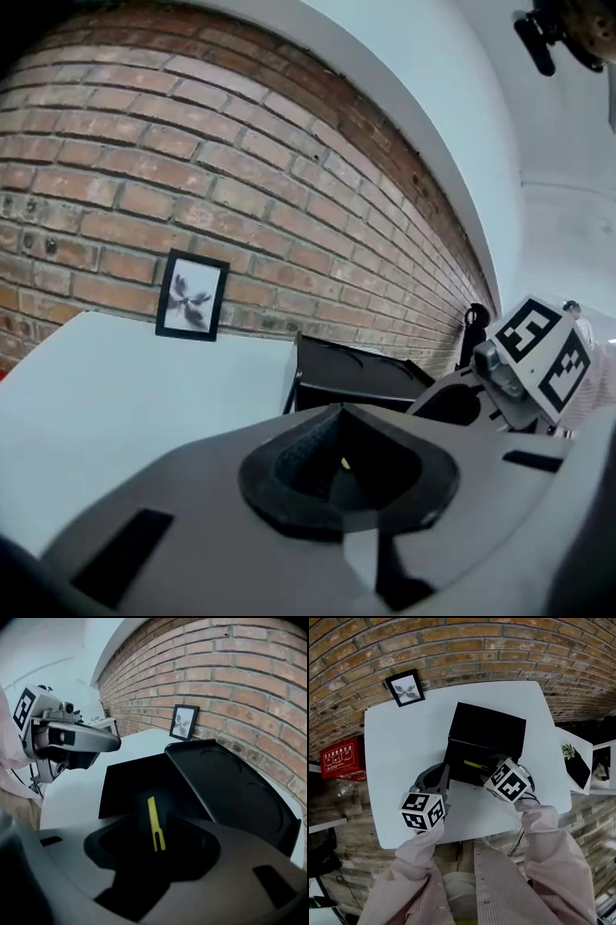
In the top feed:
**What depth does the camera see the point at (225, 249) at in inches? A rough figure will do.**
13

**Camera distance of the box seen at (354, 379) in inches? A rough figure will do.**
9

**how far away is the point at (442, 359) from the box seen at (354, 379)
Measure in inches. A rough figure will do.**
52

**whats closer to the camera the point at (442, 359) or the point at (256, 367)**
point at (256, 367)

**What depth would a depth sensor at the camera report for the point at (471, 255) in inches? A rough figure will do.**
33

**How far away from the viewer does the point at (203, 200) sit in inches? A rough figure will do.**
12

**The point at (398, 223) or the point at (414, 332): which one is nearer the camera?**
point at (398, 223)

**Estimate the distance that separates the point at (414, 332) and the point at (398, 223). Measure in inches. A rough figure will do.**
20

